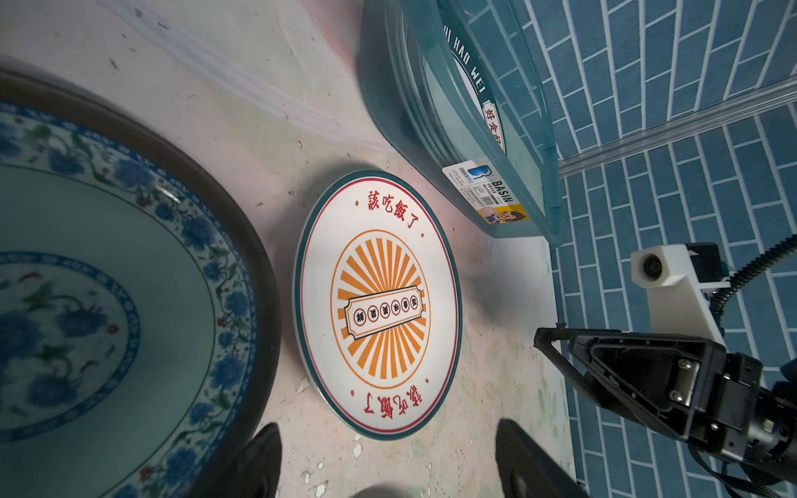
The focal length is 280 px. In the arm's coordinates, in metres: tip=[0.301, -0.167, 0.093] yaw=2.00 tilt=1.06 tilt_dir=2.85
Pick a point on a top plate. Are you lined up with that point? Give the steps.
Top plate: at (377, 305)
Spot straight below the gripper: (271, 397)
Offset right in the picture ≈ 0.075 m
Offset up in the picture ≈ 0.051 m
Picture right, in the arm's axes = (cos(yaw), sin(yaw)) = (cos(2.00), sin(2.00)) = (-0.416, 0.909)
Picture up, in the arm's axes = (-sin(yaw), cos(yaw)) = (-0.909, -0.416)
Move = offset right × picture right + offset up × picture up = 0.075 × (-0.416, 0.909) + 0.051 × (-0.909, -0.416) = (-0.078, 0.047) m
New position = tip + move = (0.301, -0.167) + (-0.078, 0.047) = (0.223, -0.120) m
Distance to move = √((-0.078)² + 0.047²) = 0.091 m
Lined up (within 0.02 m)? 0.091 ≥ 0.02, so no
